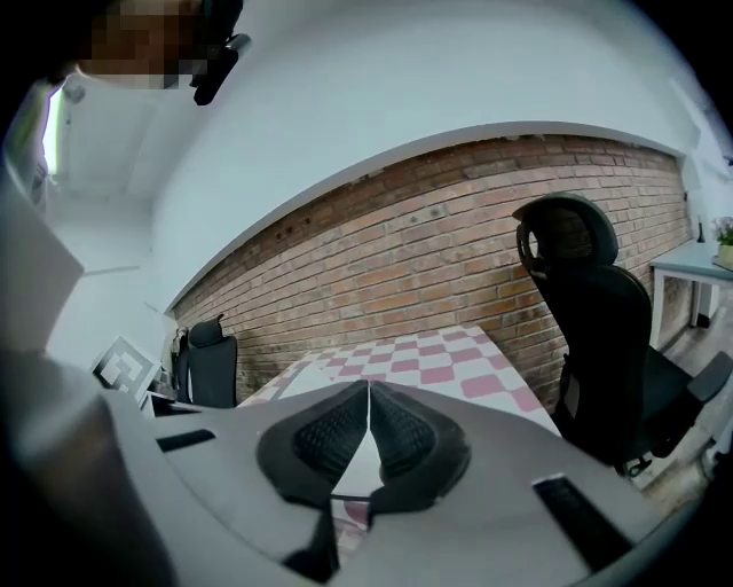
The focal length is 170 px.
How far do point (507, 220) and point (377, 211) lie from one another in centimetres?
51.1

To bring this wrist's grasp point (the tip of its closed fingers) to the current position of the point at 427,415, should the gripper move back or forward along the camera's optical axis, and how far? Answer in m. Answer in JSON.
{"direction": "back", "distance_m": 0.044}

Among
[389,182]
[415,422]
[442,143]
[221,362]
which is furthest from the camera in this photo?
[221,362]

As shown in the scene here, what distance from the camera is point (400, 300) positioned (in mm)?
687

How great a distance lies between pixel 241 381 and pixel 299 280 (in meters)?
1.14

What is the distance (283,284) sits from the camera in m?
0.85

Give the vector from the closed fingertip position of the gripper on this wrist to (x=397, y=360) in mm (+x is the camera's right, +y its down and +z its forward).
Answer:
(102, 160, 420)

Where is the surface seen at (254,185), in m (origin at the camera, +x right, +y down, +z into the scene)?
(-0.537, -0.515, 0.655)

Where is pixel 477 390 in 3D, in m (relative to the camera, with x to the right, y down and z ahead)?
(0.223, 0.198, 0.293)

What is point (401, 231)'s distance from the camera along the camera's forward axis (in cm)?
64.3

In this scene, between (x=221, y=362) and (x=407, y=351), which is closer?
(x=407, y=351)

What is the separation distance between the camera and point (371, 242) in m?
0.68

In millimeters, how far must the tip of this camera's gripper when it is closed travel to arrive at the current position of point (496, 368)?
393

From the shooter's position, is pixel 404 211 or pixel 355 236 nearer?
pixel 404 211

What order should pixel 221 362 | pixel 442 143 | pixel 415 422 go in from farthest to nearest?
1. pixel 221 362
2. pixel 442 143
3. pixel 415 422

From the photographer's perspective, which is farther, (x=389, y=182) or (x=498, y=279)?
(x=389, y=182)

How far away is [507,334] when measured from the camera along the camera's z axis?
577 mm

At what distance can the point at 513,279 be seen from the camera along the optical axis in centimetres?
54.4

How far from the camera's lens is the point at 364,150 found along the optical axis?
1.639ft

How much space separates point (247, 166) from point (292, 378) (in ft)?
3.33

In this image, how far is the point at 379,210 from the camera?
65.3cm

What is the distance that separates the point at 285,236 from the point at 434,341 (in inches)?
32.45

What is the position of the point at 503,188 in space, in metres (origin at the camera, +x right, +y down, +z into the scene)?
(0.515, -0.401, 0.498)

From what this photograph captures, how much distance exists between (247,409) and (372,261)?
2.180ft

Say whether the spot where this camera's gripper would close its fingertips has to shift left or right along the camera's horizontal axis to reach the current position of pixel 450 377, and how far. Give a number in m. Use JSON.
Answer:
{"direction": "right", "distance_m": 0.203}

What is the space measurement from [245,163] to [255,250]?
0.48m

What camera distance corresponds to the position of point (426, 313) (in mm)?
664
